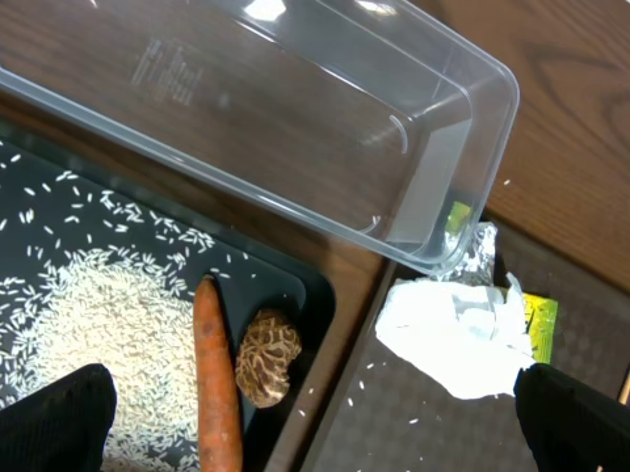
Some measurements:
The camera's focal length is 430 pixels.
Input: Give me the range from the camera to the point at (183, 135). In centimetres, please.
Output: 29.1 cm
Input: Identify whichever of the point at (5, 169) and the point at (470, 270) lies farther from the camera.
Output: the point at (470, 270)
Input: camera distance: the point at (113, 213) less than the point at (425, 357)?
Output: yes
Input: How far away does the point at (151, 388) sit from the point where this was shot (centimetres)?
Output: 28.2 cm
Input: Please tell me the depth of the point at (498, 290) as seen from the camera. In centimetres, please.
Output: 31.5 cm
Input: How far do you reckon the point at (151, 388) is from the point at (498, 290) (centimetres)?
Output: 25.4 cm
